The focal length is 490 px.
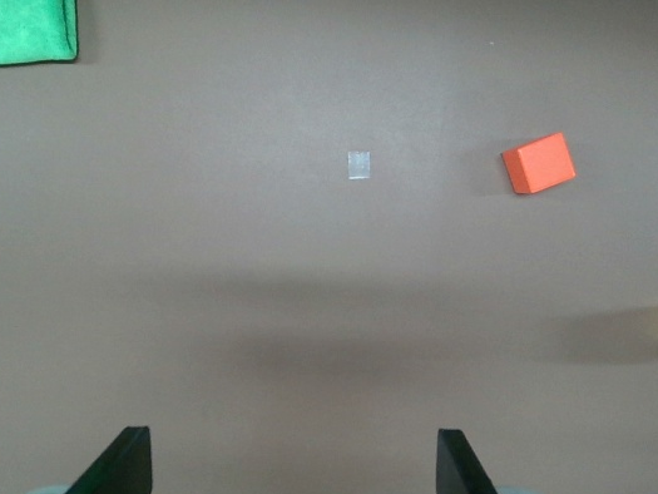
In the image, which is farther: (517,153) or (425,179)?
(425,179)

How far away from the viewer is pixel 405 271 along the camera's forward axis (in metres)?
0.566

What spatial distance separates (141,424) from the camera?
0.591m

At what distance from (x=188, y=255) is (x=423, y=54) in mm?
348

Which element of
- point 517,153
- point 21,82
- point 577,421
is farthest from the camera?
point 577,421

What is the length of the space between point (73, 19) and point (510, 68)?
0.484 m

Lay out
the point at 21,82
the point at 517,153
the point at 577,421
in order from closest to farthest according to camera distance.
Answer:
the point at 517,153, the point at 21,82, the point at 577,421

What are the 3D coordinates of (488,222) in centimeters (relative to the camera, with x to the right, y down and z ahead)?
(18.2, -2.8, 55.8)

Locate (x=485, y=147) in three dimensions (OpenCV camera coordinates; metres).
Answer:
(0.176, -0.112, 0.548)

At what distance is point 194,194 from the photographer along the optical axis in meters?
0.558

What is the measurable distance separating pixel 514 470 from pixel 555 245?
0.927ft

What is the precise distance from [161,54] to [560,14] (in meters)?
0.441

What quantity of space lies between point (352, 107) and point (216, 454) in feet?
1.471

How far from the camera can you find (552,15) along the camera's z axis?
1.742 ft

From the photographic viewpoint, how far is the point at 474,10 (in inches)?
20.92

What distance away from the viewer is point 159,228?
0.563m

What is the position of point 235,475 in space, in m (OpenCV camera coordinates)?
(-0.118, 0.286, 0.598)

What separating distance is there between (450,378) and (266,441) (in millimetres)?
238

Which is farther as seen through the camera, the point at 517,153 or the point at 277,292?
the point at 277,292

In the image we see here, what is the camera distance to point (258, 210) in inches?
22.01

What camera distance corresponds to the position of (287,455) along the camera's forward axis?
59.4cm

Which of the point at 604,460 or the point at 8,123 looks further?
the point at 604,460

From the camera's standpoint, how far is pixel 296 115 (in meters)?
0.546
